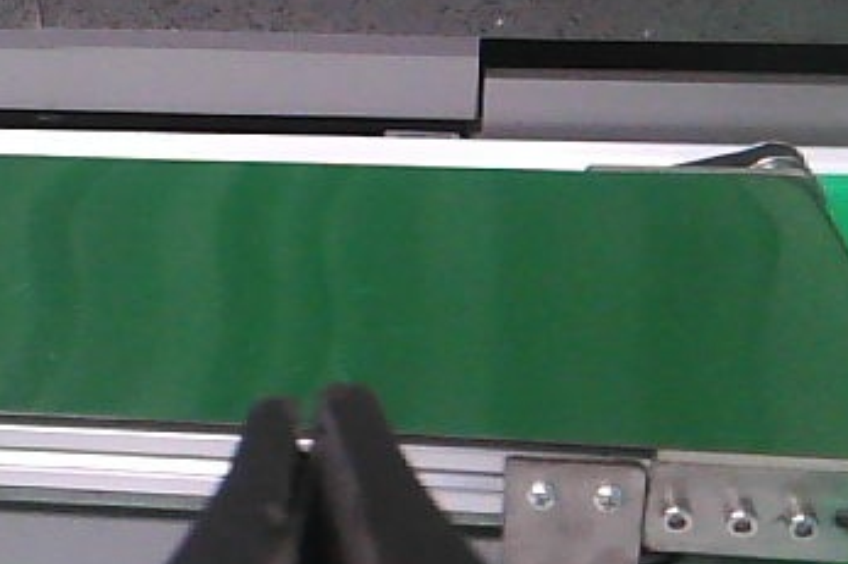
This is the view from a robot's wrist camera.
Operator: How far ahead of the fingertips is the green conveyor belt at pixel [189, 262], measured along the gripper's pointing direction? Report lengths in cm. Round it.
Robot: 24
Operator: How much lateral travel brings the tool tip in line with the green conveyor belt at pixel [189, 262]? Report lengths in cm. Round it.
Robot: 4 to the left
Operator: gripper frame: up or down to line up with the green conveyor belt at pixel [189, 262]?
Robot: down
